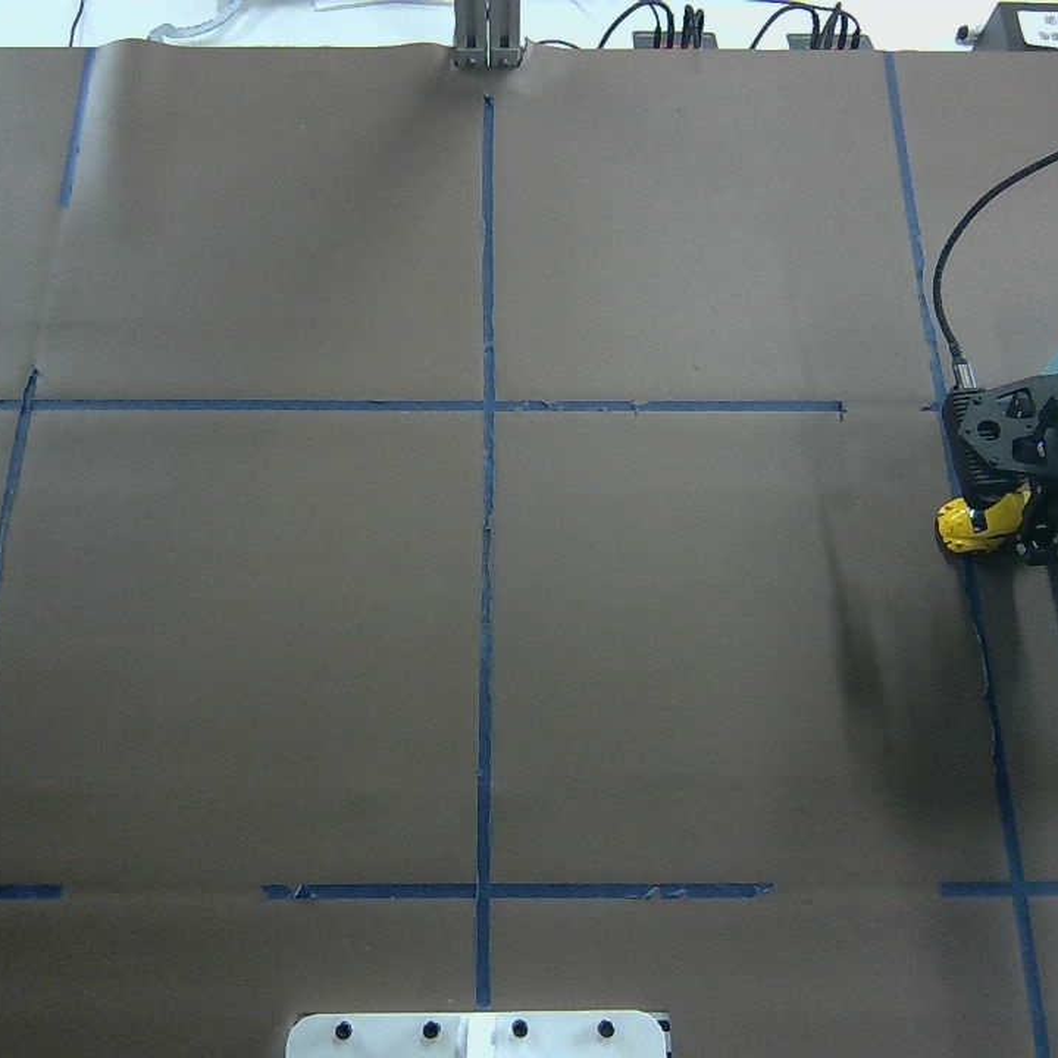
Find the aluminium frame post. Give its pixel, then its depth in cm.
(487, 34), 99.2 cm
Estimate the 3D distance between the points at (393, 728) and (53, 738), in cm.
26.1
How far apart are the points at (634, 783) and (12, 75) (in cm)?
90.8
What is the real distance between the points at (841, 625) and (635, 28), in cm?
75.1
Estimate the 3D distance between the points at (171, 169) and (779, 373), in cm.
60.3
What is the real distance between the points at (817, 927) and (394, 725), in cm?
34.7
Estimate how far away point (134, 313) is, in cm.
93.0
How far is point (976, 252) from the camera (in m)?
0.961
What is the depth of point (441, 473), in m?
0.877
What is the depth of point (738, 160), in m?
0.992
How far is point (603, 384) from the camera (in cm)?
90.6
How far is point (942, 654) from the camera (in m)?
0.822
